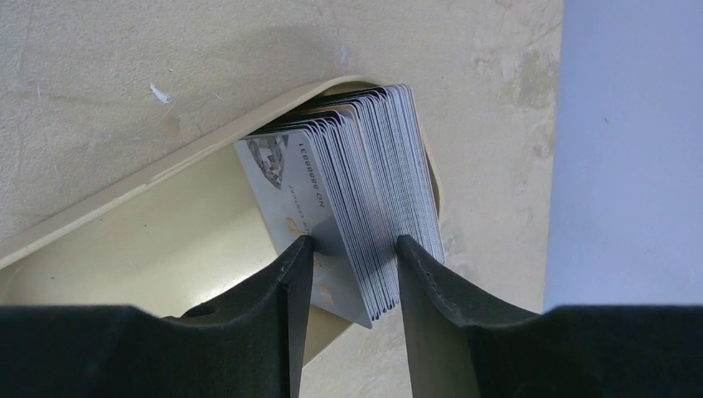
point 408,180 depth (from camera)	0.15 meters
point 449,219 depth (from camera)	0.25 meters
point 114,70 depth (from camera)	0.13 meters
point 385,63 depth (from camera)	0.20 meters
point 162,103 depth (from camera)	0.14 meters
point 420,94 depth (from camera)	0.22 meters
